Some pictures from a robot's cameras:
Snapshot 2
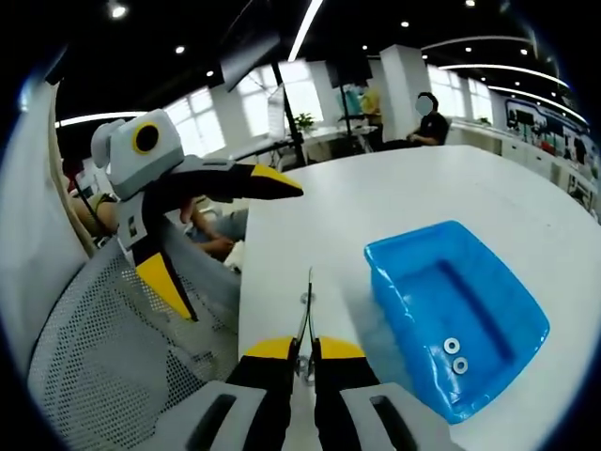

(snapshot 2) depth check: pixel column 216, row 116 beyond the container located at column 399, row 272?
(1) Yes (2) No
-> (1) Yes
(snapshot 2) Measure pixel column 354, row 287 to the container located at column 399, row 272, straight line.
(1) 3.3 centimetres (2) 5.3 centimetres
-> (2) 5.3 centimetres
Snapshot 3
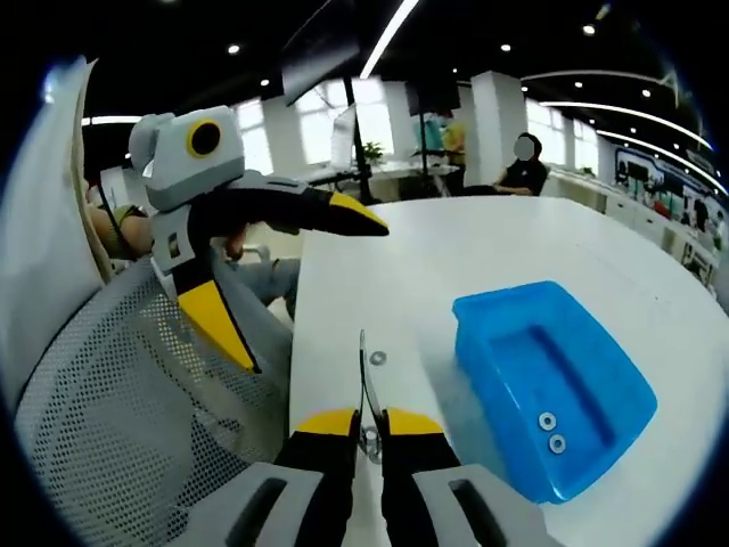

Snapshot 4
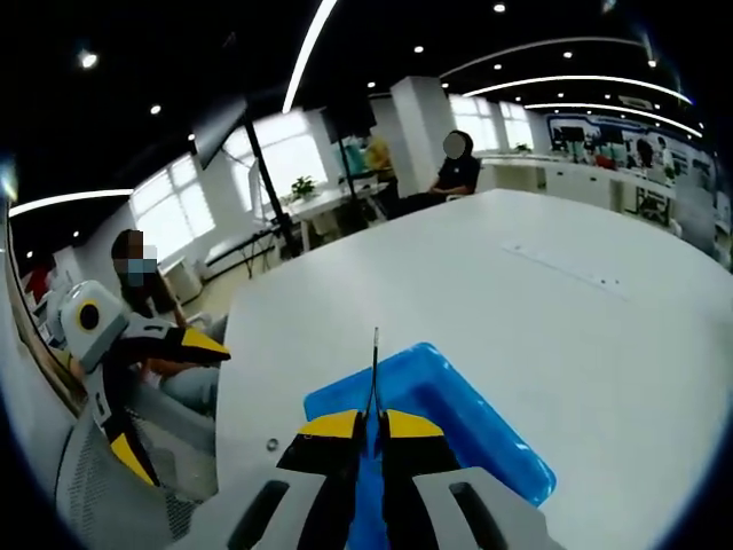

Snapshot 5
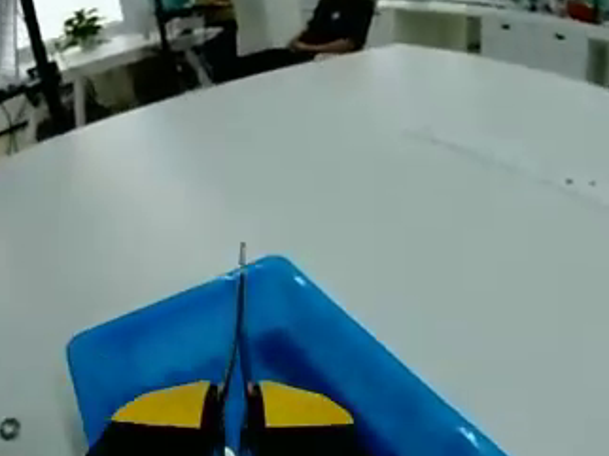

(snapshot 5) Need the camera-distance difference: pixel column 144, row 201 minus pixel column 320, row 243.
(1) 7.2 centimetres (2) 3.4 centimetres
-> (1) 7.2 centimetres
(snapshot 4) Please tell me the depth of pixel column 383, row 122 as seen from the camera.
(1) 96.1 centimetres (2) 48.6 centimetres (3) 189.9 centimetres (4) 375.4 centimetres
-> (4) 375.4 centimetres
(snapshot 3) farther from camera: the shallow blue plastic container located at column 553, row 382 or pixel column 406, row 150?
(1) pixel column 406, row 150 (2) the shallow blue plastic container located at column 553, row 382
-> (1) pixel column 406, row 150
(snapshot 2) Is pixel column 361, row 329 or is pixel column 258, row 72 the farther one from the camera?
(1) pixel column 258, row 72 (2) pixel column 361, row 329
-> (1) pixel column 258, row 72
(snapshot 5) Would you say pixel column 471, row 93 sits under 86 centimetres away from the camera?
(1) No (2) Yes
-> (2) Yes
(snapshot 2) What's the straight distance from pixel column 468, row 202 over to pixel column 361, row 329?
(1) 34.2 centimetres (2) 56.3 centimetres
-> (1) 34.2 centimetres
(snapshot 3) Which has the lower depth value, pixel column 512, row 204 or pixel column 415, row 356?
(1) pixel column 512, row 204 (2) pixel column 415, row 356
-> (2) pixel column 415, row 356
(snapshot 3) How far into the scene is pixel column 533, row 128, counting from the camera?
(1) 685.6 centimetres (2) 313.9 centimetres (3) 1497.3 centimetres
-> (2) 313.9 centimetres
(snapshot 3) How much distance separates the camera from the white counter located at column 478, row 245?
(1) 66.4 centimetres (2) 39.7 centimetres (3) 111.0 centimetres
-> (2) 39.7 centimetres
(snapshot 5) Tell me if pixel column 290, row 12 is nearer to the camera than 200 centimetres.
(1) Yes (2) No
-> (2) No
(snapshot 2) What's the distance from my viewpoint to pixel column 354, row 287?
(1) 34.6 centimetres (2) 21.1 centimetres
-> (2) 21.1 centimetres
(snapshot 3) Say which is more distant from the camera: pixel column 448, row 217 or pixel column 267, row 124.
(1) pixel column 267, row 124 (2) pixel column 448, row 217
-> (1) pixel column 267, row 124
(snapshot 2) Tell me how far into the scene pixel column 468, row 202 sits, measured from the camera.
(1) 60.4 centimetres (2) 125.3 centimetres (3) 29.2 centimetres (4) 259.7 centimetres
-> (3) 29.2 centimetres
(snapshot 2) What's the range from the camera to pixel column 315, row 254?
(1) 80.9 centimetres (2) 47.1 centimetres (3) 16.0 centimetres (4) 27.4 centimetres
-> (4) 27.4 centimetres
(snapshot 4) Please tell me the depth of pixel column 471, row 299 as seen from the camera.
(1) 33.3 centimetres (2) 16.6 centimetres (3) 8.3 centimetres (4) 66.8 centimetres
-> (1) 33.3 centimetres
